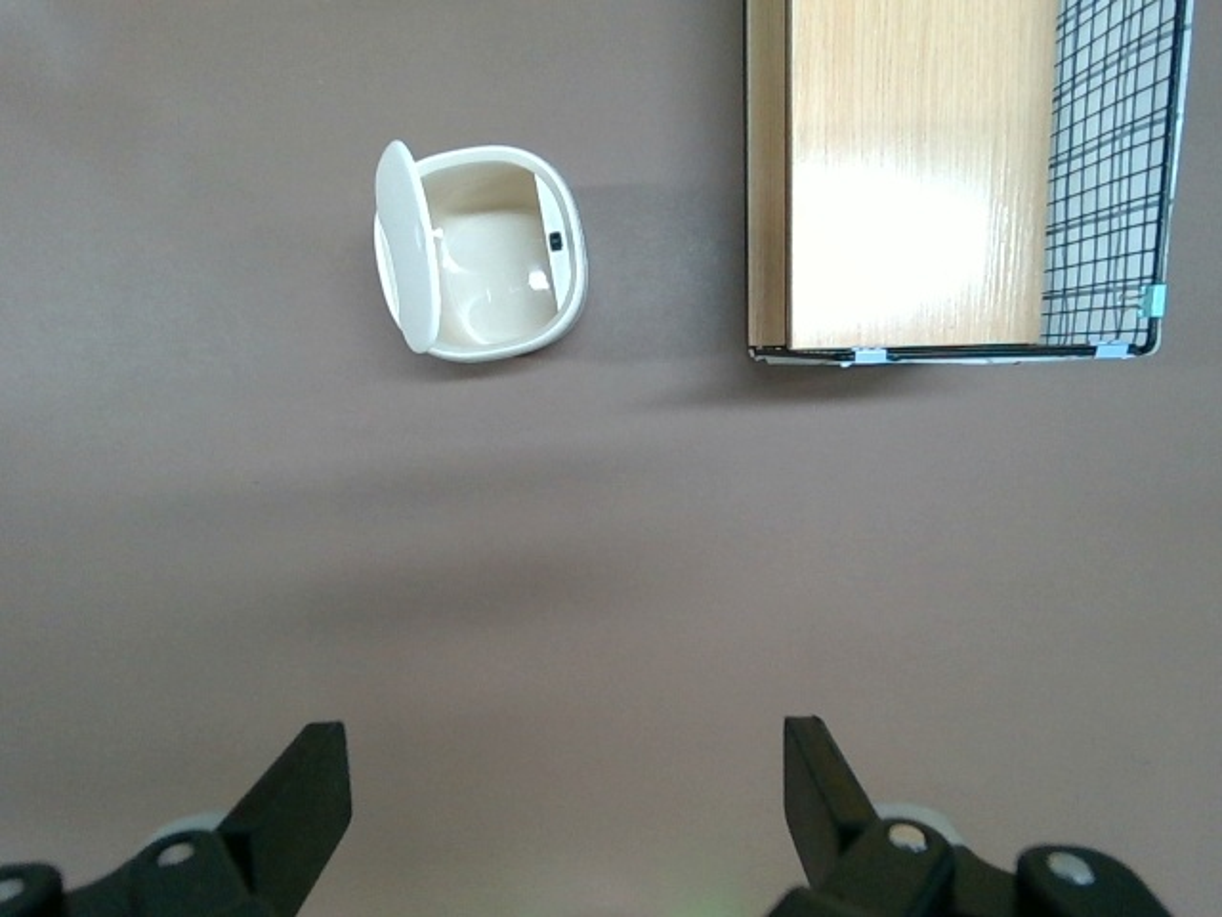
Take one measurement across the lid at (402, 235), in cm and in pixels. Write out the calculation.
Real span ≈ 11.8 cm
Edges: (388, 146), (422, 352)
Span in pixels = √((422 − 388)² + (352 − 146)²) = 209 px
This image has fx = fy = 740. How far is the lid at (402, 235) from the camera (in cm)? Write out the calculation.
Distance from the camera = focal length × real span / span in pixels = 740 × 11.8 / 209 = 41.8 cm
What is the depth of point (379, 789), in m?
0.67
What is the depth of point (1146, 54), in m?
0.36
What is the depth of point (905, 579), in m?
0.64
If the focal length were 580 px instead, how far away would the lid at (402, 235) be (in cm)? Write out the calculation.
Distance from the camera = focal length × real span / span in pixels = 580 × 11.8 / 209 = 32.7 cm
